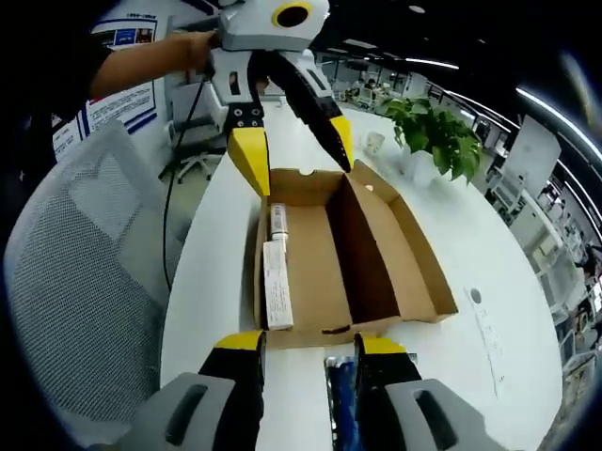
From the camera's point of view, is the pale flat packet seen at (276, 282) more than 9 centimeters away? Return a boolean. True
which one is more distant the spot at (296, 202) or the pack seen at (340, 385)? The spot at (296, 202).
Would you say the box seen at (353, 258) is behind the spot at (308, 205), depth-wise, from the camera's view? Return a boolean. False
